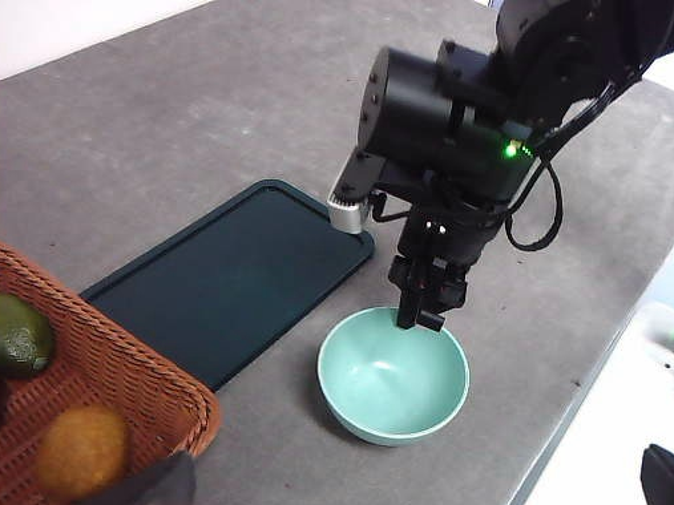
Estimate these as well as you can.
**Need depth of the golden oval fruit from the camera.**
41.2 cm

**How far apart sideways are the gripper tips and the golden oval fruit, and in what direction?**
left: 23.1 cm

